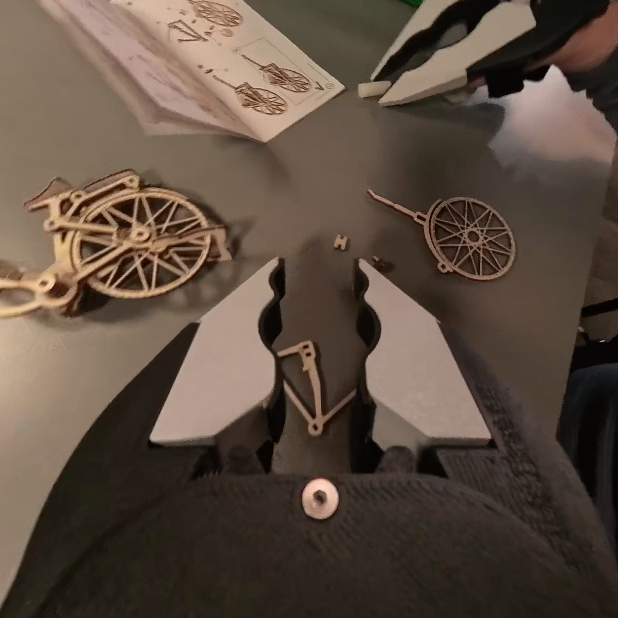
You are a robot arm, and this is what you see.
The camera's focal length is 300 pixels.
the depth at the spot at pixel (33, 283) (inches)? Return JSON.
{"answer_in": 5.4}

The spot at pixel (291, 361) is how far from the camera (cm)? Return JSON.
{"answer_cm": 17.3}

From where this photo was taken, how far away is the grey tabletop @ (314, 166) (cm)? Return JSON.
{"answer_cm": 20.9}

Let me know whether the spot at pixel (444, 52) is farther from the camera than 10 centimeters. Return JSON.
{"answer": true}

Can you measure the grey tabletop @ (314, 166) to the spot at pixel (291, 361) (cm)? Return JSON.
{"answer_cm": 13.6}

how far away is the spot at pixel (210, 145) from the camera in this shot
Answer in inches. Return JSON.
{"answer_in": 7.9}

